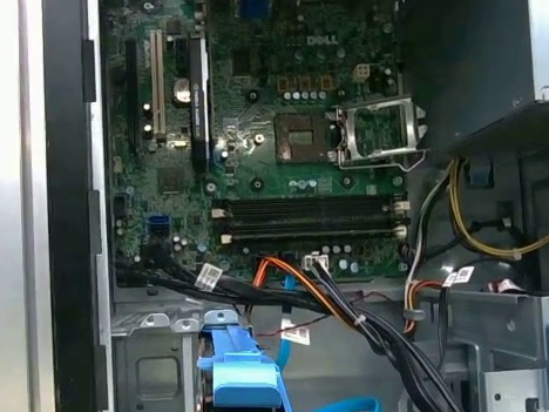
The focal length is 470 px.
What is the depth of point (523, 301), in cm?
25.5
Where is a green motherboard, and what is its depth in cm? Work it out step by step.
Position in the image: (297, 61)
Endpoints: (253, 17), (257, 260)
Apparent span = sqrt((257 - 253)**2 + (260 - 17)**2) = 243 px
Real span ~ 20.5 cm
Depth = focal length * real span / apparent span = 470 * 20.5 / 243 = 39.7 cm
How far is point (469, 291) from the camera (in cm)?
30.0
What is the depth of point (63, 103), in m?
0.23
